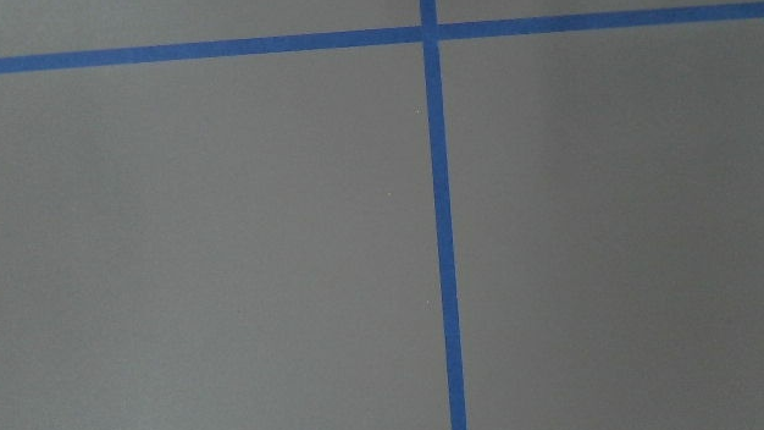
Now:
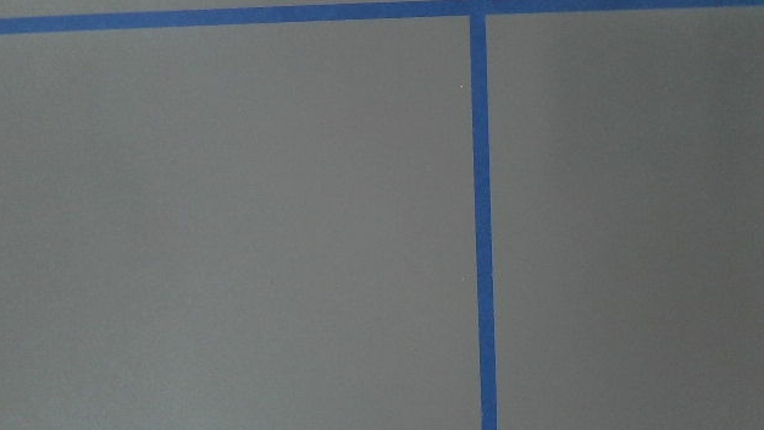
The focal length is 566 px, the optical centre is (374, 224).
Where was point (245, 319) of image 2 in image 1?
[212, 351]
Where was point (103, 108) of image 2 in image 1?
[63, 146]
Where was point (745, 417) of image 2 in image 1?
[713, 429]
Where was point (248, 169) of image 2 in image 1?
[209, 201]
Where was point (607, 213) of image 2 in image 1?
[567, 231]
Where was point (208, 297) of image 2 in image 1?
[174, 330]
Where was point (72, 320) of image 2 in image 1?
[40, 358]
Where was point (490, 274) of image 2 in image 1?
[453, 296]
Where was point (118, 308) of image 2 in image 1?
[86, 345]
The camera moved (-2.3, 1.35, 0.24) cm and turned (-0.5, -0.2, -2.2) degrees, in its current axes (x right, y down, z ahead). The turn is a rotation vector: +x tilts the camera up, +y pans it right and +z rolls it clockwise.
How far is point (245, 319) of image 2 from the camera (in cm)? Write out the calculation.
In image 1: (212, 351)
Lens distortion: small
With the camera's turn undone = (212, 351) rotated by (0.5, 0.2, 2.2) degrees = (210, 339)
Parallax in x = 210 - 245 = -35 px
Pixels from centre = 210 - 374 = -164 px
Depth = (focal length × move right - pixels from centre × move ahead) / parallax = (566 × (-2.3) - (-164) × 0.24) / (-35) = (-1301.8 - (-39.36)) / (-35) = -1262.44 / (-35) = 36.1 cm
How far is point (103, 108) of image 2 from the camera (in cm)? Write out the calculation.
In image 1: (63, 146)
Lens distortion: small
With the camera's turn undone = (63, 146) rotated by (0.5, 0.2, 2.2) degrees = (68, 129)
Parallax in x = 68 - 103 = -35 px
Pixels from centre = 68 - 374 = -306 px
Depth = (focal length × move right - pixels from centre × move ahead) / parallax = (566 × (-2.3) - (-306) × 0.24) / (-35) = (-1301.8 - (-73.44)) / (-35) = -1228.36 / (-35) = 35.1 cm
